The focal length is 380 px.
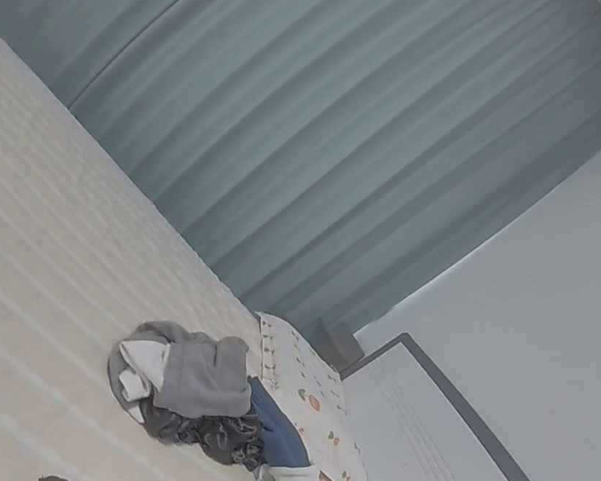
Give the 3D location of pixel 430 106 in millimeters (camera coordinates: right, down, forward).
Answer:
(588, -614, 1733)

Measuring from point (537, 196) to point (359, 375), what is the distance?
51.47 inches

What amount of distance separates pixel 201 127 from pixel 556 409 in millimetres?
1612

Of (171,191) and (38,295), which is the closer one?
(38,295)

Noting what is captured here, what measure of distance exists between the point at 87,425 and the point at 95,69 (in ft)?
5.42

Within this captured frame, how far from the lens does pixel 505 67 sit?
1.74 metres

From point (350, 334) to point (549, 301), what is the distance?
2.950 ft

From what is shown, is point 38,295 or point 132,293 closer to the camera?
point 38,295

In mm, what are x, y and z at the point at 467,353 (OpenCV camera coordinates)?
(594, 361, 1264)

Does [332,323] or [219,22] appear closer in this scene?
[219,22]

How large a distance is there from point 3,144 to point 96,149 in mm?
597

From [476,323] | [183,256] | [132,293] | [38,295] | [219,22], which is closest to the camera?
[38,295]

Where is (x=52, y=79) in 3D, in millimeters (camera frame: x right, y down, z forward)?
(-1066, -800, 1488)

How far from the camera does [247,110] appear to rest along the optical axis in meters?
1.64

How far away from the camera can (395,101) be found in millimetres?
1713

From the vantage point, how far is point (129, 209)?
106.3 centimetres

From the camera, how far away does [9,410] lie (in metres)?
0.28

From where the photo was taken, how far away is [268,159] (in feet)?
5.53

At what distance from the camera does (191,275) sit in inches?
44.39

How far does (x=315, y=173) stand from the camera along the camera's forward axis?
5.651 ft

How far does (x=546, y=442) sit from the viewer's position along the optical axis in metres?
0.79

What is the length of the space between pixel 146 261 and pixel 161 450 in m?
0.54

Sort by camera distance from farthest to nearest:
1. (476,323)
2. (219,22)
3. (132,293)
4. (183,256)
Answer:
(219,22) > (476,323) > (183,256) > (132,293)
